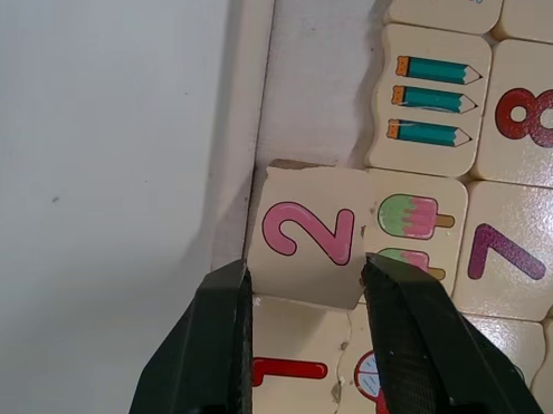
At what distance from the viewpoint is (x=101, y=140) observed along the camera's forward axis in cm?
11.3

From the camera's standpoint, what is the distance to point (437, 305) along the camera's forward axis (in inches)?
2.98

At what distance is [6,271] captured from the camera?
11.5 cm

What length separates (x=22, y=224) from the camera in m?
0.114

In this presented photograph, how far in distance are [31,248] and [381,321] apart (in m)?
0.091

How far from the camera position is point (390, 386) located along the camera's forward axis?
8.5 cm

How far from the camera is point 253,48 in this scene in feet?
0.364

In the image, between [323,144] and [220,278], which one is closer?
[220,278]

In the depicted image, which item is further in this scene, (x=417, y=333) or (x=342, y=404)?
(x=342, y=404)

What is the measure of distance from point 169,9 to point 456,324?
97 millimetres

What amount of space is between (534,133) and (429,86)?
30 mm

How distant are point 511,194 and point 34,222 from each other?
0.411ft

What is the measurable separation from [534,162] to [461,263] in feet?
0.105

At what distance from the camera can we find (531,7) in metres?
0.112

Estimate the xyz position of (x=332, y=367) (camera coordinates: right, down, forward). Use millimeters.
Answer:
(15, 44, 118)

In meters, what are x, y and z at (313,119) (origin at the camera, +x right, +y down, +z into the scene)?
(0.009, -0.022, 0.113)

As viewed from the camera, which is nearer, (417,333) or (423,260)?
(417,333)

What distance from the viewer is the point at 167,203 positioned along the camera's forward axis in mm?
115

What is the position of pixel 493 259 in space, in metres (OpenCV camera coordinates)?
(0.057, 0.014, 0.117)

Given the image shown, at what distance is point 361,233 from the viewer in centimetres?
10.0

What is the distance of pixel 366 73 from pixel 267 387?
8.7 cm
